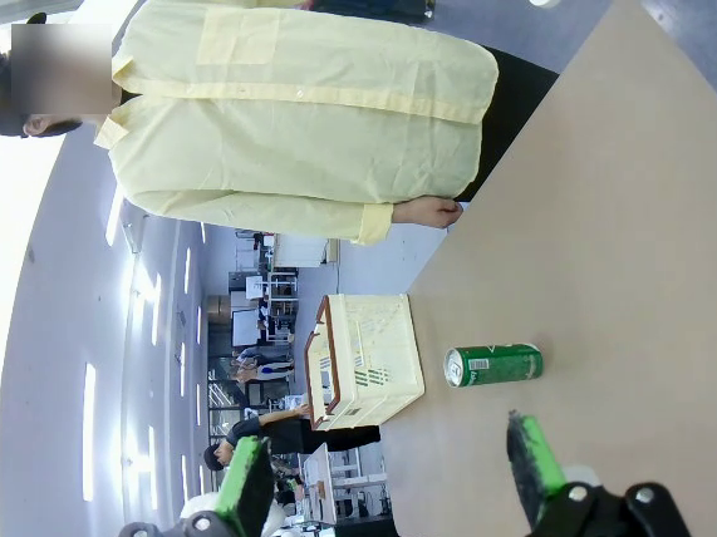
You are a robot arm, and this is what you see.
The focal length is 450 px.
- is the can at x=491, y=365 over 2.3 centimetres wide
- Yep
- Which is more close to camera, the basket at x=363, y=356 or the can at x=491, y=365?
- The can
